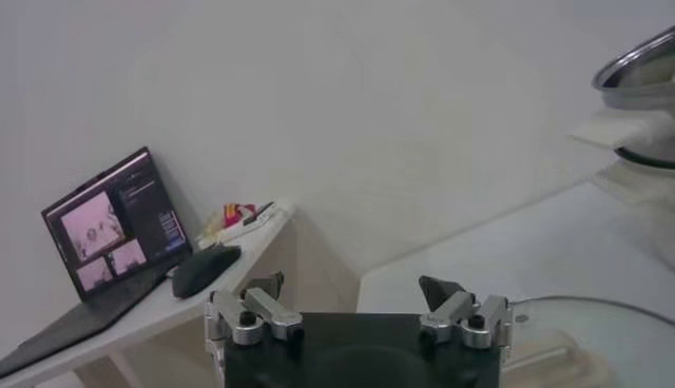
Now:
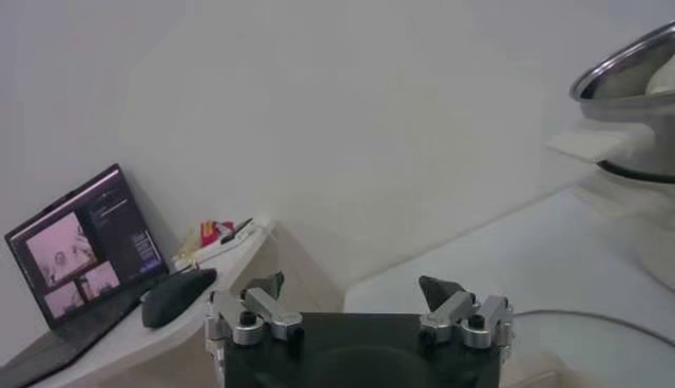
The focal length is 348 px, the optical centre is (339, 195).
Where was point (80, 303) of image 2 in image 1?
[109, 277]
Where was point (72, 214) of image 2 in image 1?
[103, 193]
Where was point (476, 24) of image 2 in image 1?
[500, 15]
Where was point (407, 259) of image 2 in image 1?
[423, 247]
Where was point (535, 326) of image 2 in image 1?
[548, 311]
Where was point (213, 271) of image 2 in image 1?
[238, 248]
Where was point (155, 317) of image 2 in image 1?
[184, 288]
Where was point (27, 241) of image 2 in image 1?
[62, 218]
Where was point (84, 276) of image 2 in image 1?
[114, 252]
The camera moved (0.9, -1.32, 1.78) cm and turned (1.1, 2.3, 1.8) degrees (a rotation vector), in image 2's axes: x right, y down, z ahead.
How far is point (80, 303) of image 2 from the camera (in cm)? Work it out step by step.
In image 1: (109, 277)
Lens distortion: small
Corrected for the turn = (109, 277) rotated by (-1.1, -2.3, -1.8) degrees = (90, 294)
Parallax in x = 90 - 80 = 10 px
Pixels from centre = 90 - 339 = -249 px
Depth = (focal length * move right - pixels from centre * move ahead) / parallax = (348 * 0.9 - (-249) * 1.78) / 10 = (313.2 - (-443.22)) / 10 = 756.42 / 10 = 75.6 cm
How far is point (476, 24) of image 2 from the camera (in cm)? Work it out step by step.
In image 1: (500, 15)
Lens distortion: small
Corrected for the turn = (500, 15) rotated by (-1.1, -2.3, -1.8) degrees = (476, 22)
Parallax in y = 22 - 24 = -2 px, too small to triangulate
Estimated depth ~ 56.0 cm
